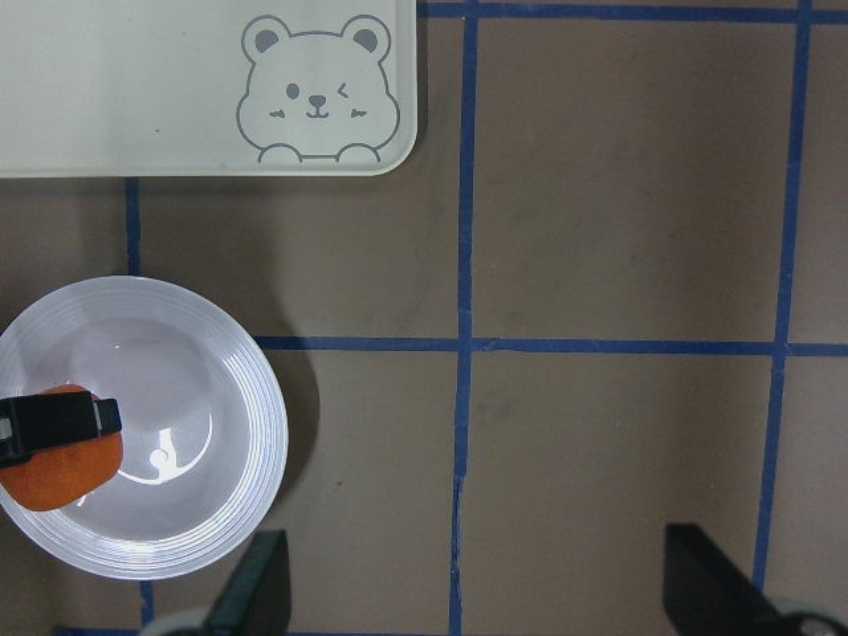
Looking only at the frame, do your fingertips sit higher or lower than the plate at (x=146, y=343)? Lower.
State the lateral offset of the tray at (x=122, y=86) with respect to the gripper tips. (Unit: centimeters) Left: 22.9 centimeters.
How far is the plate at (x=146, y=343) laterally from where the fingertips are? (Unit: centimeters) Left: 21.8 centimeters.
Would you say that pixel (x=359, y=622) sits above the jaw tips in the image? No.
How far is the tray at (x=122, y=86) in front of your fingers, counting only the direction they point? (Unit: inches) 11.8 inches.
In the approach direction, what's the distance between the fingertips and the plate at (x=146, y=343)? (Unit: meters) 0.292 meters.
